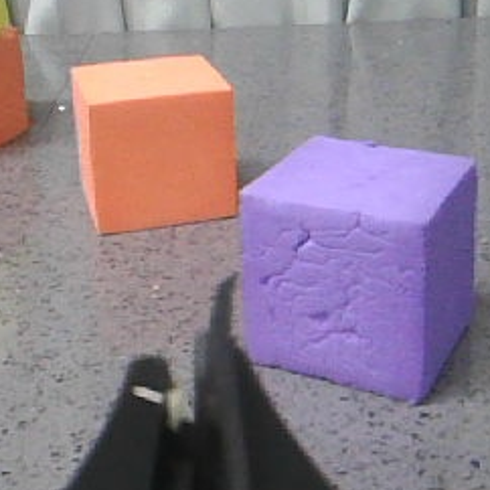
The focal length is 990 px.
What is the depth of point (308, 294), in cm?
30.3
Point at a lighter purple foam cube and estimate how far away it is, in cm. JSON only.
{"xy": [355, 229], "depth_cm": 28.8}
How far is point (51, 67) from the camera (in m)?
0.691
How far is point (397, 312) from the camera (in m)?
0.290
